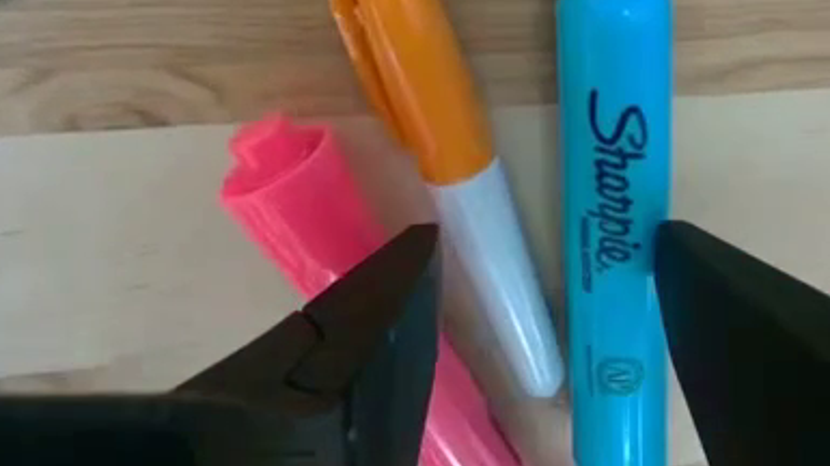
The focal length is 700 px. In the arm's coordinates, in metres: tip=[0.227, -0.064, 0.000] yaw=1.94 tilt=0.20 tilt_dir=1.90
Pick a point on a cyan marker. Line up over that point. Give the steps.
Cyan marker: at (606, 216)
Spot straight below the gripper: (541, 231)
Offset right in the image ≈ 0.009 m
Offset up in the image ≈ 0.006 m
Image right, in the arm's axes = (cos(yaw), sin(yaw)) = (cos(1.94), sin(1.94)) = (-0.361, 0.933)
Image up, in the arm's axes = (-sin(yaw), cos(yaw)) = (-0.933, -0.361)
Move = offset right · image right + offset up · image up = 0.009 · (-0.361, 0.933) + 0.006 · (-0.933, -0.361) = (-0.009, 0.006) m
New position = tip + move = (0.227, -0.064) + (-0.009, 0.006) = (0.218, -0.058) m
Distance to move = √((-0.009)² + 0.006²) = 0.011 m
Already lined up (within 0.02 m)? 0.011 < 0.02, so yes
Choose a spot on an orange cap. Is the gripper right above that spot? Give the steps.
Orange cap: at (445, 173)
Spot straight below the gripper: (541, 231)
Offset right in the image ≈ -0.016 m
Offset up in the image ≈ 0.014 m
Image right, in the arm's axes = (cos(yaw), sin(yaw)) = (cos(1.94), sin(1.94)) = (-0.361, 0.933)
Image up, in the arm's axes = (-sin(yaw), cos(yaw)) = (-0.933, -0.361)
Move = offset right · image right + offset up · image up = -0.016 · (-0.361, 0.933) + 0.014 · (-0.933, -0.361) = (-0.007, -0.020) m
New position = tip + move = (0.227, -0.064) + (-0.007, -0.020) = (0.220, -0.084) m
Distance to move = √((-0.007)² + (-0.020)²) = 0.021 m
Lined up (within 0.02 m)? 0.021 ≥ 0.02, so no
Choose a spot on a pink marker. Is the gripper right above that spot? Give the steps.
Pink marker: at (305, 227)
Spot straight below the gripper: (541, 231)
Offset right in the image ≈ -0.038 m
Offset up in the image ≈ 0.007 m
Image right, in the arm's axes = (cos(yaw), sin(yaw)) = (cos(1.94), sin(1.94)) = (-0.361, 0.933)
Image up, in the arm's axes = (-sin(yaw), cos(yaw)) = (-0.933, -0.361)
Move = offset right · image right + offset up · image up = -0.038 · (-0.361, 0.933) + 0.007 · (-0.933, -0.361) = (0.007, -0.038) m
New position = tip + move = (0.227, -0.064) + (0.007, -0.038) = (0.234, -0.102) m
Distance to move = √(0.007² + (-0.038)²) = 0.039 m
Lined up (within 0.02 m)? 0.039 ≥ 0.02, so no
